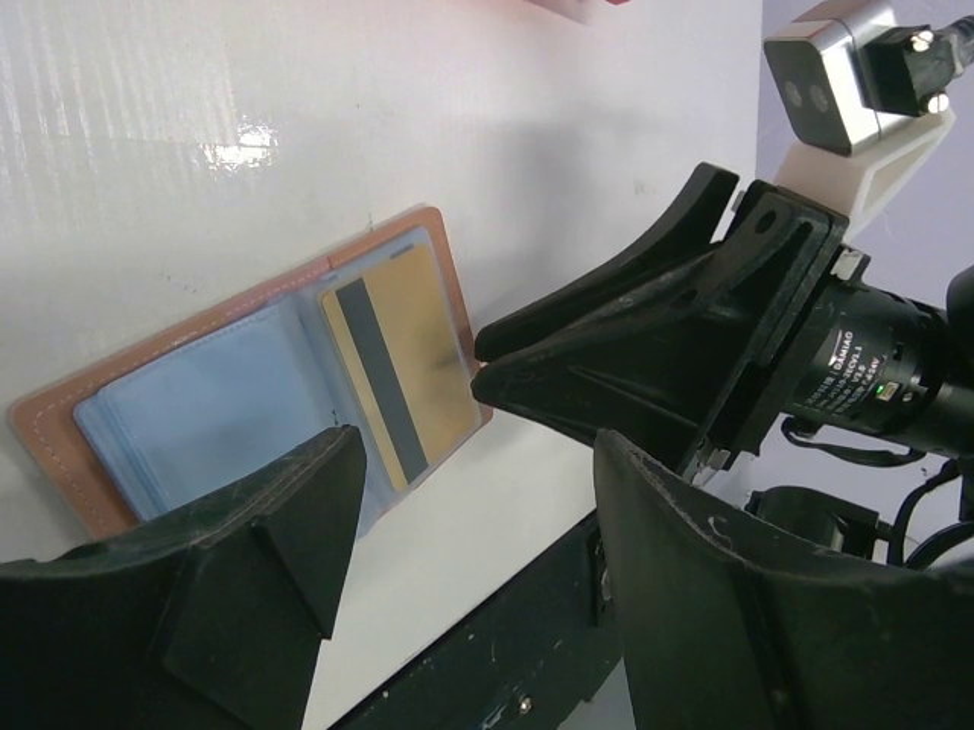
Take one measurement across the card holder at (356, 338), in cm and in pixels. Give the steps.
Physical size ~ 15.8 cm
Opposite edges: (83, 518), (469, 334)
Size in pixels = sqrt((469 - 83)**2 + (518 - 334)**2) = 428 px
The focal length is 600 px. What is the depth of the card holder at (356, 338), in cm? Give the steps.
Depth = focal length * physical size / size in pixels = 600 * 15.8 / 428 = 22.1 cm
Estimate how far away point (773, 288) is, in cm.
18.9
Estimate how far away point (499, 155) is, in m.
0.28
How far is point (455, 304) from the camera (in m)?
0.26
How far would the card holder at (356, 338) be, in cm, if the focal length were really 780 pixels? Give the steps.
Depth = focal length * physical size / size in pixels = 780 * 15.8 / 428 = 28.8 cm
